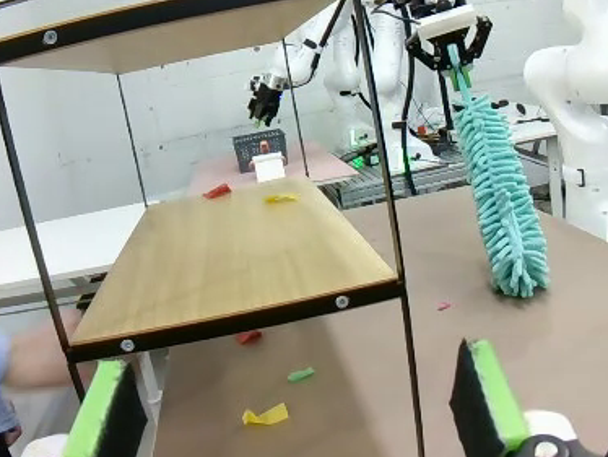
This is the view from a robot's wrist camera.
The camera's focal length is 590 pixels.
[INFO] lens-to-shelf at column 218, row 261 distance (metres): 0.43
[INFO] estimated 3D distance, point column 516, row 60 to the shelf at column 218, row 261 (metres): 3.91
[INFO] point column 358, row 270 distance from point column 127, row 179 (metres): 3.36
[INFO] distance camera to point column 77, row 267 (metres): 1.09
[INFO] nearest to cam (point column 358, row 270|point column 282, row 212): point column 358, row 270
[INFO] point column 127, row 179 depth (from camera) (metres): 3.51
